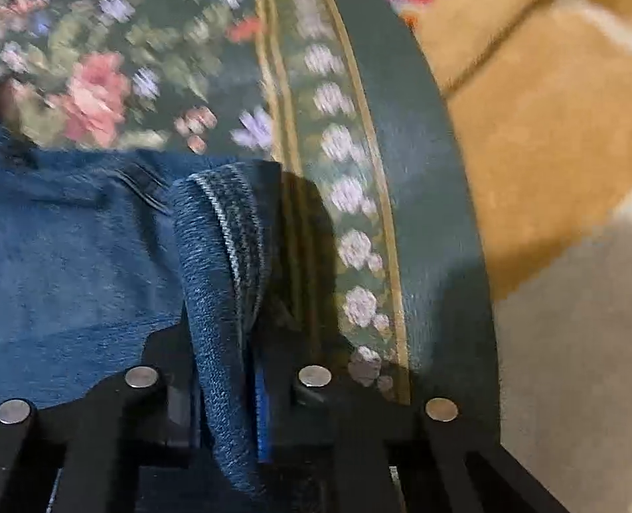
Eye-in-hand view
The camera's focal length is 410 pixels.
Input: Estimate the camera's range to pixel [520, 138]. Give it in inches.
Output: Roughly 4.5 in.
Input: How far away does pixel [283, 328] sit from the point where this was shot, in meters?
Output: Its depth is about 0.101 m.
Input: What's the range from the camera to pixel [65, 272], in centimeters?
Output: That's 14.6 cm.
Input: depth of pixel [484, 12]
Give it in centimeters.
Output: Around 12.4 cm.
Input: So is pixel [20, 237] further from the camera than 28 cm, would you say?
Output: Nope
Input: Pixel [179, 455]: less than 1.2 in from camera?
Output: Nope
